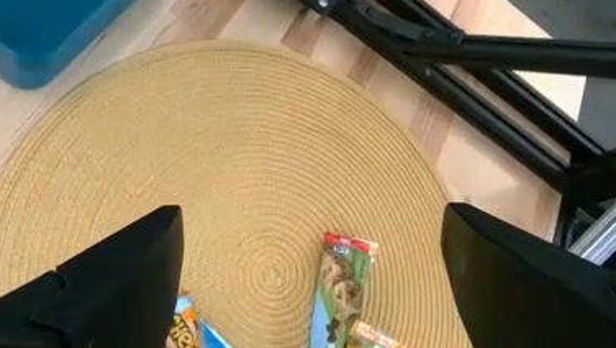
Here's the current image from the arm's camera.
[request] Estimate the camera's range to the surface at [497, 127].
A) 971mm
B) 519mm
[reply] B
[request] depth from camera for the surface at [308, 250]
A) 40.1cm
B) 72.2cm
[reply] A
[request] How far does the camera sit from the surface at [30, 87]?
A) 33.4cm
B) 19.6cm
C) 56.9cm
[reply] A
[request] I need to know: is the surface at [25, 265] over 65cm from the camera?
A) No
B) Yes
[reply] A
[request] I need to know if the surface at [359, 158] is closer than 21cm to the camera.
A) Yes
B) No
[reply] B
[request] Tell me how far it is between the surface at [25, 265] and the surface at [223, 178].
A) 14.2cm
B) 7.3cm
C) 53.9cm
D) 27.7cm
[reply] A
